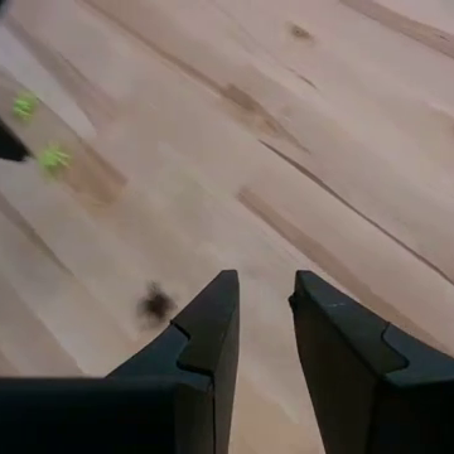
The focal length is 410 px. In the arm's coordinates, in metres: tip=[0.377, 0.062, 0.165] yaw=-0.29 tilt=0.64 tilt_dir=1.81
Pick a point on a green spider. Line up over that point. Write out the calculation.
Green spider: pixel (27, 101)
Where the gripper would land: (345, 301)
Gap right in the image ≈ -0.279 m
Gap up in the image ≈ 0.182 m
Image right, in the arm's axes = (cos(yaw), sin(yaw)) = (cos(-0.29), sin(-0.29)) = (0.958, -0.286)
Image up, in the arm's axes = (-sin(yaw), cos(yaw)) = (0.286, 0.958)
Move = gap right × image right + gap up × image up = -0.279 × (0.958, -0.286) + 0.182 × (0.286, 0.958) = (-0.215, 0.254) m
Goal = tip + move = (0.377, 0.062) + (-0.215, 0.254) = (0.162, 0.316) m
Length of the move = √((-0.215)² + 0.254²) = 0.333 m
Already lined up (within 0.02 m)? 0.333 ≥ 0.02, so no
